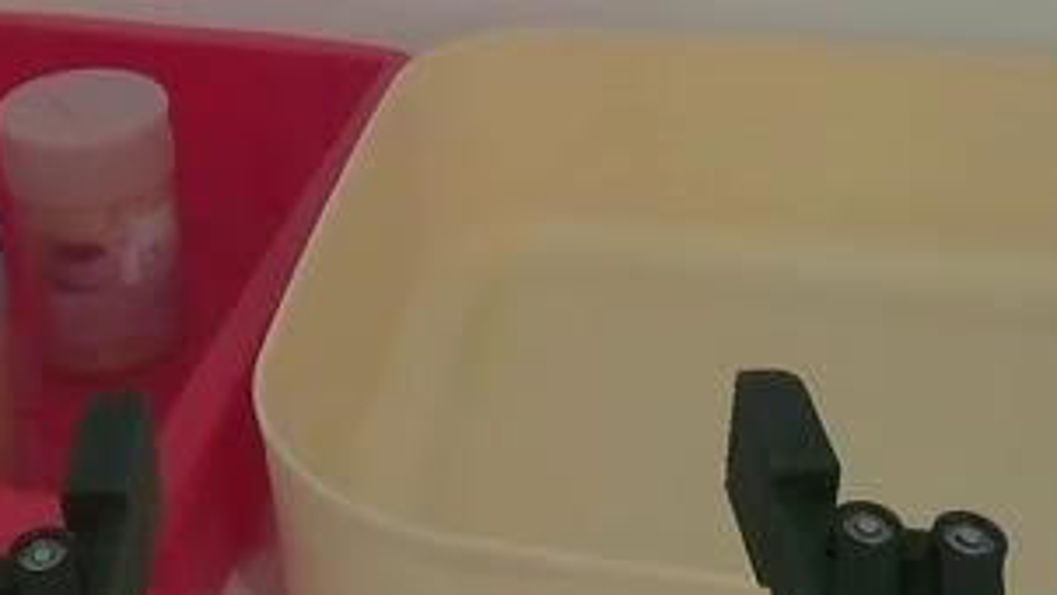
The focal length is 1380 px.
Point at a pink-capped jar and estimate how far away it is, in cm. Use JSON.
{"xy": [85, 138], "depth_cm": 36.9}
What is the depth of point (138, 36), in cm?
46.3
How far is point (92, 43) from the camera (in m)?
0.467
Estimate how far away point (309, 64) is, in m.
0.444
